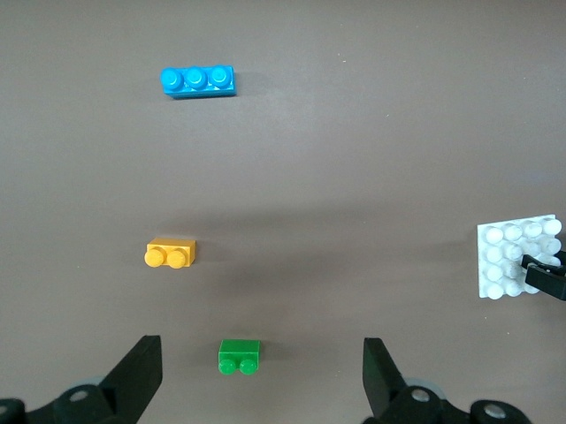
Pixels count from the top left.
- I'd like the distance from the camera to the spot at pixel (201, 158).
[A] 83.7 cm [B] 51.4 cm
- B
- Is the gap between the camera and the spot at pixel (136, 297) smaller than 40 cm?
[A] No [B] Yes
- A
- The spot at pixel (309, 148) is less than 26 cm from camera, true?
[A] No [B] Yes
- A
- what is distance of the spot at pixel (206, 267) to the camera
[A] 26.9 cm [B] 224.9 cm [C] 54.5 cm [D] 110.8 cm
- C
- Find the depth of the spot at pixel (174, 163).
[A] 91.4 cm [B] 28.8 cm [C] 51.4 cm
- C
